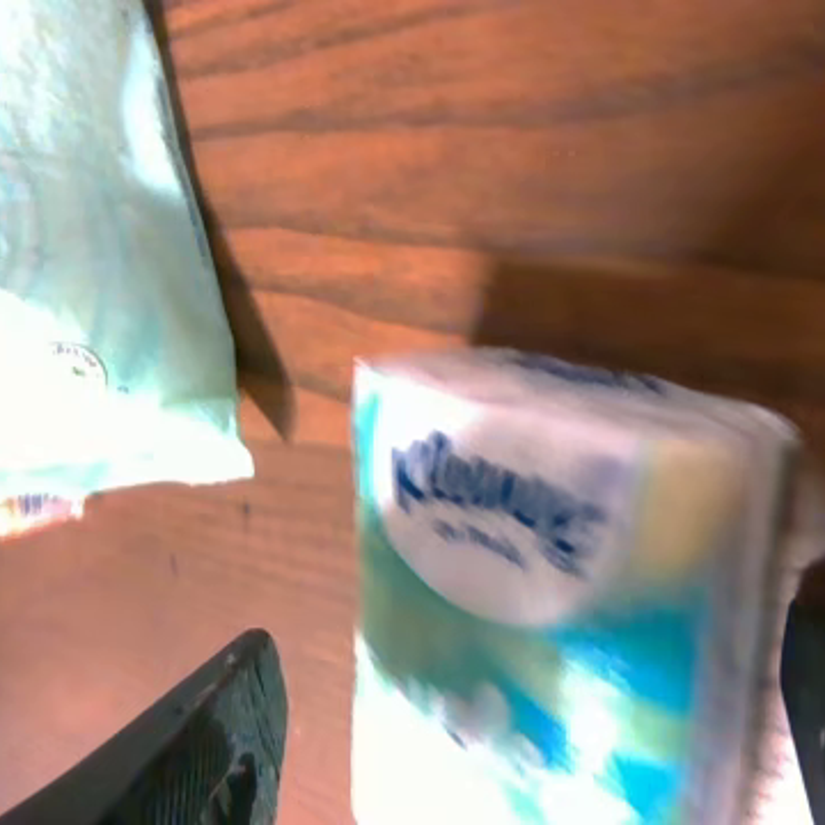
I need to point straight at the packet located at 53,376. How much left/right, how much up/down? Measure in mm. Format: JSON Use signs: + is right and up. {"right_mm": -83, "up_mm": 21}
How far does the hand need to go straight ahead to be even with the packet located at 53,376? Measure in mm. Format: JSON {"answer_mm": 51}
